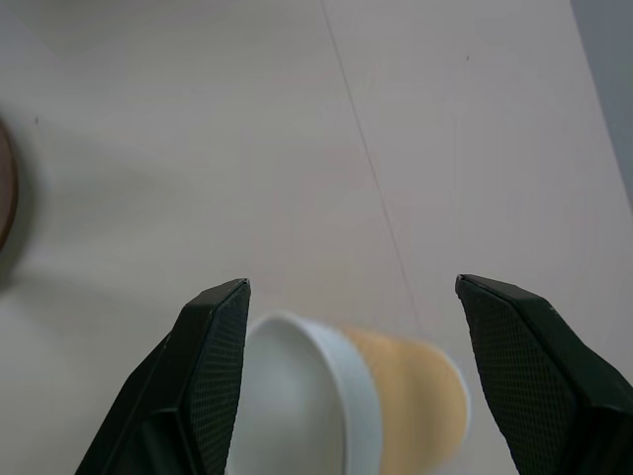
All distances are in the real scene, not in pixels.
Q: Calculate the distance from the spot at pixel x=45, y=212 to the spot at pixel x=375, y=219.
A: 0.170 m
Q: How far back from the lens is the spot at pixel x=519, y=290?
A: 0.083 m
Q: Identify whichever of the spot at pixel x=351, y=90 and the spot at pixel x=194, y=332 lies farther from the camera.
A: the spot at pixel x=351, y=90
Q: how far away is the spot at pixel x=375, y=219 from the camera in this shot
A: 0.243 m
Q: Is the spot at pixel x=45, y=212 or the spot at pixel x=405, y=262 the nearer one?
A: the spot at pixel x=45, y=212
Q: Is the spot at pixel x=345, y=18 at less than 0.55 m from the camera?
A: yes
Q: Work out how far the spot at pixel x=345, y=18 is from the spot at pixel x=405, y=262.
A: 0.165 m
